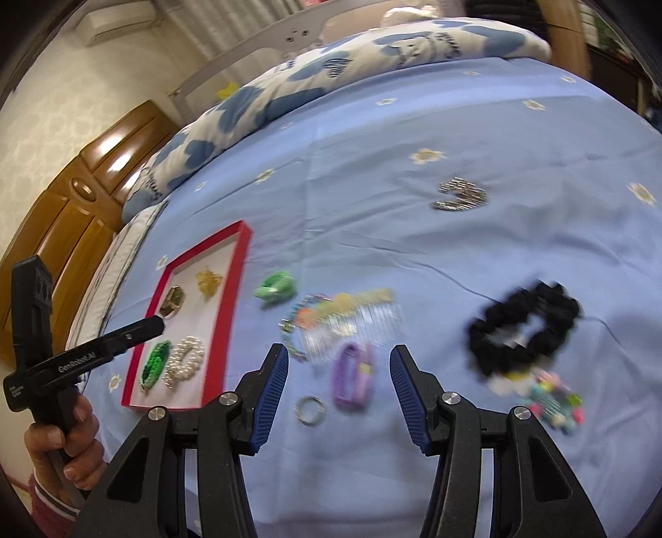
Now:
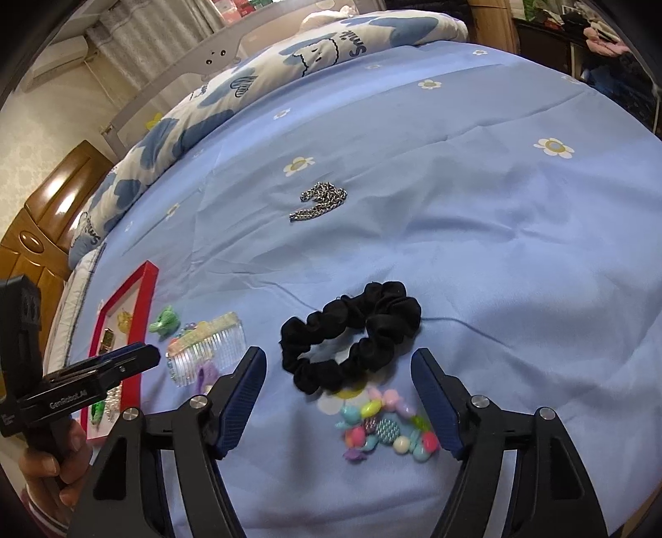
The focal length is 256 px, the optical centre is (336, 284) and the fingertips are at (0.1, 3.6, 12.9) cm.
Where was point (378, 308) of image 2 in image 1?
[552, 304]
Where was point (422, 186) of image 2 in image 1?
[559, 205]
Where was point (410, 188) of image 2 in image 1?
[551, 205]
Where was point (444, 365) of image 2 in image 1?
[589, 357]
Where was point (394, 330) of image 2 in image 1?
[565, 324]
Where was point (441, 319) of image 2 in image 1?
[593, 320]
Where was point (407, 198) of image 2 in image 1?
[549, 213]
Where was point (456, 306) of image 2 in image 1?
[599, 311]
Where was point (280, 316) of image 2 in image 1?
[444, 300]
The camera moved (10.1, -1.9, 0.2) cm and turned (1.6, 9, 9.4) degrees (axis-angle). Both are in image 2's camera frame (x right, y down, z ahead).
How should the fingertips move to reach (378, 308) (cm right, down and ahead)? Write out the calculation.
In image 1: (552, 304)
Lens distortion: too large to triangulate
Depth by eye ≈ 14.3 cm
Right of the camera = (x - centre x) · depth / focal length = (378 - 336) · 14.3 / 256 = 2.3 cm
Down from the camera = (y - centre y) · depth / focal length = (308 - 284) · 14.3 / 256 = 1.3 cm
From the fingertips = (right, down, depth) - fingertips = (2.3, 1.3, 14.3) - (0.1, 3.6, 12.9) = (2.2, -2.3, 1.4) cm
Would the fingertips close on that exact spot? no
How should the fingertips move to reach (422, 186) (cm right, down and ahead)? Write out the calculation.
In image 1: (559, 205)
Lens distortion: too large to triangulate
Depth by eye ≈ 20.2 cm
Right of the camera ≈ 7.5 cm
Down from the camera ≈ -8.5 cm
From the fingertips = (right, down, depth) - fingertips = (7.5, -8.5, 20.2) - (0.1, 3.6, 12.9) = (7.4, -12.1, 7.3) cm
Would the fingertips close on that exact spot? no
